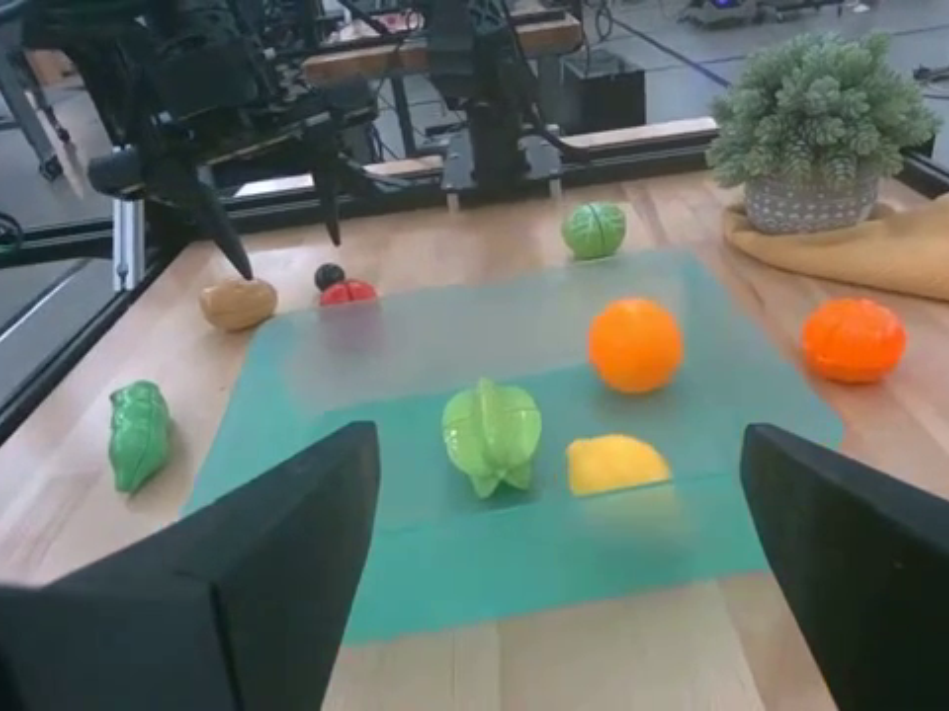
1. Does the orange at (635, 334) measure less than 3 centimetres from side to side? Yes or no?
No.
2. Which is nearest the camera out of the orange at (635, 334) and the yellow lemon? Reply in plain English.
Of the orange at (635, 334) and the yellow lemon, the camera is closer to the yellow lemon.
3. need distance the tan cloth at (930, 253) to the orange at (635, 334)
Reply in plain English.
The distance separating the tan cloth at (930, 253) and the orange at (635, 334) is roughly 22.5 centimetres.
